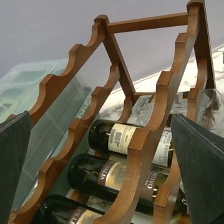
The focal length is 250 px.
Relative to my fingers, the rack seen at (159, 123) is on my right.
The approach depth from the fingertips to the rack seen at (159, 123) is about 6.3 cm.
